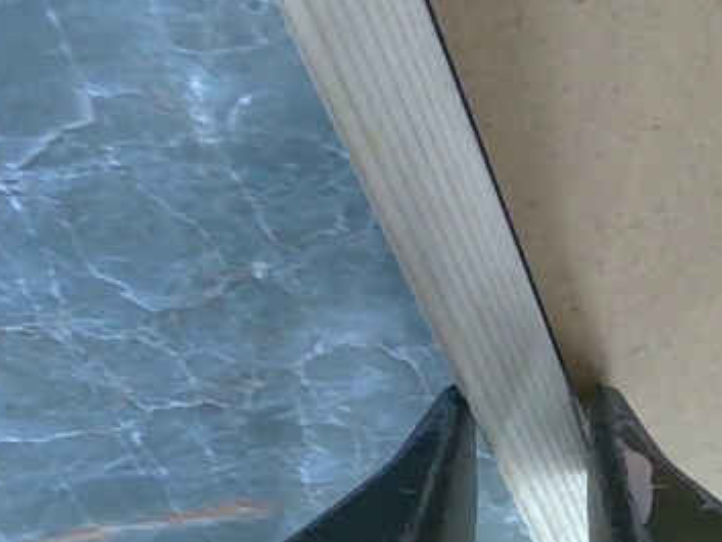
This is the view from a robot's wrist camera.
By my estimate, the spot at (446, 219) is 0.15 m from the camera.
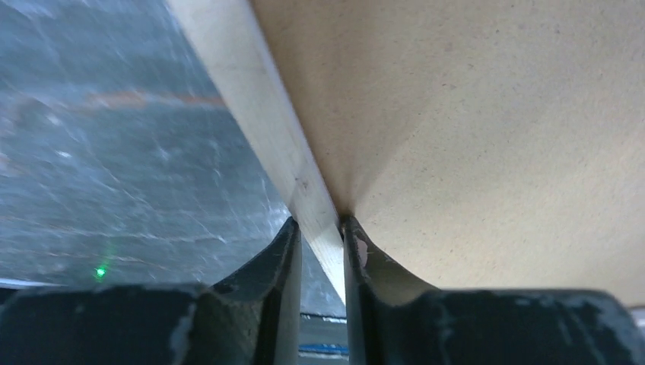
By my estimate, the spot at (549, 226) is 0.17 m from the camera.
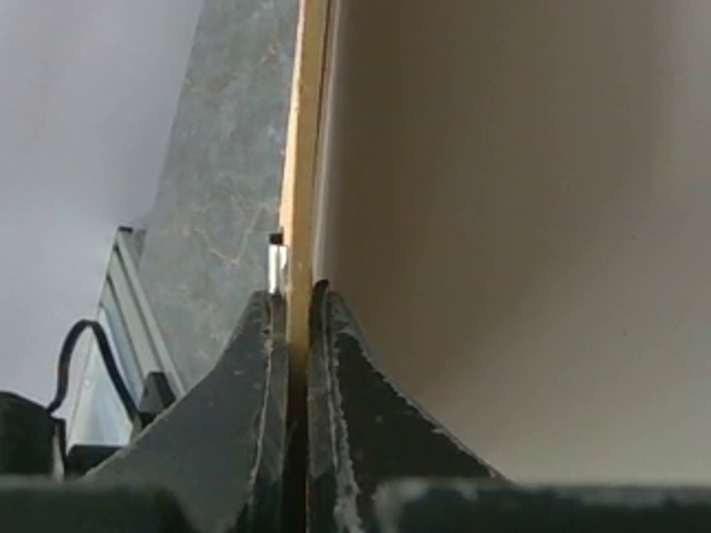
By my estimate, the spot at (49, 379) is 0.85 m from the camera.
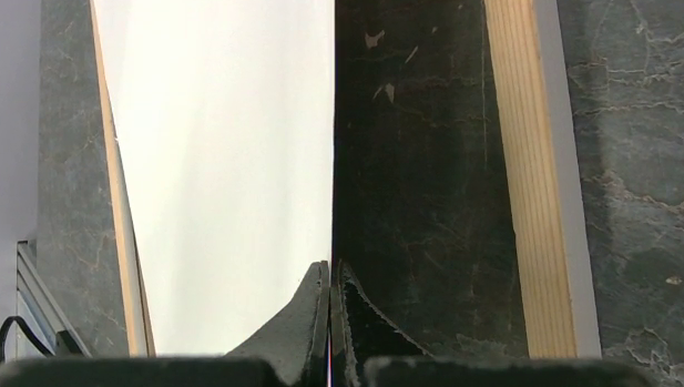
By my estimate, the spot at (468, 110) is 0.18 m from the camera.
